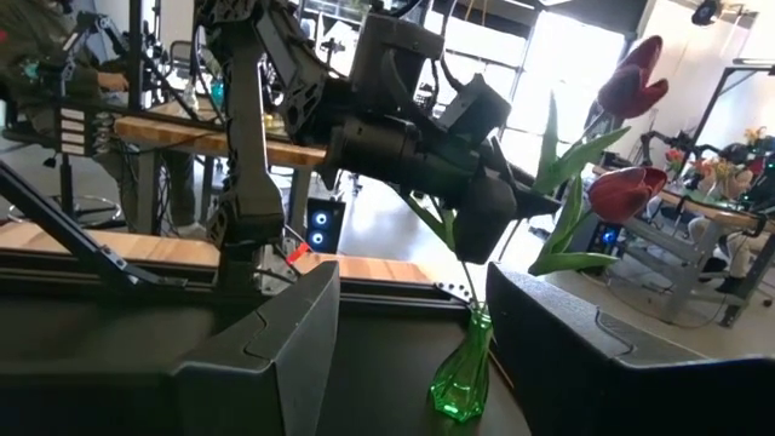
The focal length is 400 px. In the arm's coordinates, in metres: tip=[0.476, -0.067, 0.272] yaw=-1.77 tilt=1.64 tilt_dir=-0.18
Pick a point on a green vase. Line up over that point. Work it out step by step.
Green vase: pixel (460, 368)
Going straight down, the gripper lands: below the picture
Error right in the picture ≈ 0.128 m
Error up in the picture ≈ 0.281 m
Picture right, in the arm's axes = (cos(yaw), sin(yaw)) = (cos(-1.77), sin(-1.77)) = (-0.198, -0.980)
Picture up, in the arm's axes = (-sin(yaw), cos(yaw)) = (0.980, -0.198)
Move = error right × picture right + error up × picture up = 0.128 × (-0.198, -0.980) + 0.281 × (0.980, -0.198) = (0.250, -0.181) m
Target = tip + move = (0.476, -0.067) + (0.250, -0.181) = (0.726, -0.248) m
Distance to move = √(0.250² + (-0.181)²) = 0.309 m
Lined up already (within 0.02 m)? 0.309 ≥ 0.02, so no
